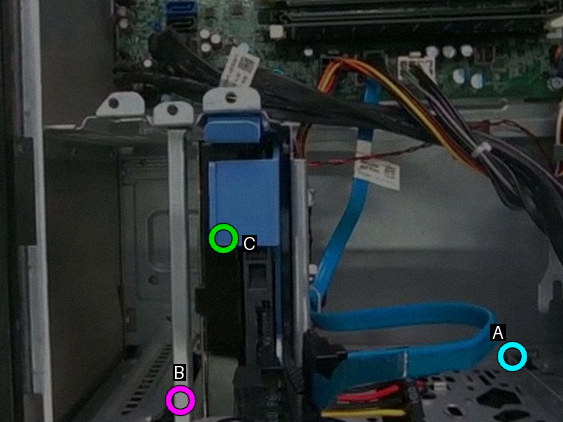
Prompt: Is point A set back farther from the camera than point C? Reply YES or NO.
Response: YES.

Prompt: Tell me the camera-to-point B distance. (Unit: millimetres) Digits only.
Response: 178

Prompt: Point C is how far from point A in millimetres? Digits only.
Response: 232

